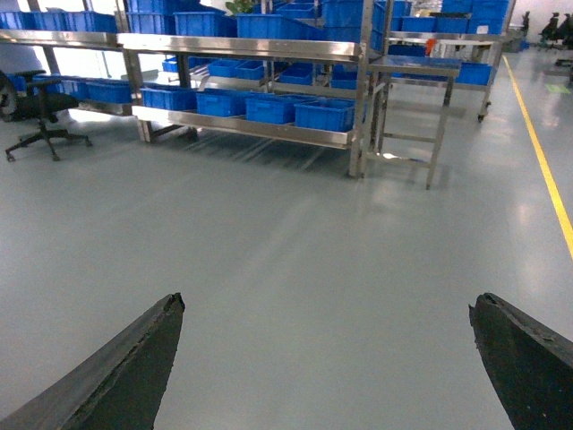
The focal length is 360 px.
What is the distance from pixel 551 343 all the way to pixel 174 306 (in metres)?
0.089

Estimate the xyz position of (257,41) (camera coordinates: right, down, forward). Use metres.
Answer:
(-0.222, -1.138, 2.276)

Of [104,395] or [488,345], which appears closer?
[104,395]

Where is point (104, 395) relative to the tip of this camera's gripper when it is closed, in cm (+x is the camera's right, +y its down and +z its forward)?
(-4.3, 0.9, -3.6)

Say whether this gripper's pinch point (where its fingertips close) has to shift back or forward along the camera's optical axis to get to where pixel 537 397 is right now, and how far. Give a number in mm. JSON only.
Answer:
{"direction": "back", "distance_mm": 25}

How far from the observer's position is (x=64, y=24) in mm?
2982

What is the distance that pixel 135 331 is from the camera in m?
0.081

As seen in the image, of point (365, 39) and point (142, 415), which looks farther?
point (365, 39)

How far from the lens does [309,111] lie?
2.391 m

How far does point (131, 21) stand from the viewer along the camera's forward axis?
9.022 ft

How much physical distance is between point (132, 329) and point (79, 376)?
1.5 cm

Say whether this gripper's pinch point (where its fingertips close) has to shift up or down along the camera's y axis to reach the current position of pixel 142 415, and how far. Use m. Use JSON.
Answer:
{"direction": "down", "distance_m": 0.020}

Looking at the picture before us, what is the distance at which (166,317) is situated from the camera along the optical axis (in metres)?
0.088

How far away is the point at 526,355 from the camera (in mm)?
79

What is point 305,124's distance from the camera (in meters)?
2.440

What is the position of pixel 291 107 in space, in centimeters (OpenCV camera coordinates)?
(-0.8, -80.6, 253.8)

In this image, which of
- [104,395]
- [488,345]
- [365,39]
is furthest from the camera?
[365,39]

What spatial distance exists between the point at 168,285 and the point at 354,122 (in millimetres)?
1588

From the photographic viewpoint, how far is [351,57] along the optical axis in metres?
2.143

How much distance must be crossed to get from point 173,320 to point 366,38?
7.818ft

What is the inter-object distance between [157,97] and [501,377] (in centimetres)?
315.6

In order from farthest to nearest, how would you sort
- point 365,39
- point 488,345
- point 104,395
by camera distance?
point 365,39 > point 488,345 > point 104,395

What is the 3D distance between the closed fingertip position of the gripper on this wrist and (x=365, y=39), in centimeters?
236.6

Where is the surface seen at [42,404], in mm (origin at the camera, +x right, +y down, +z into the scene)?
(-43, 32, 62)

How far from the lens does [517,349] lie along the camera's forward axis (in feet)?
0.267
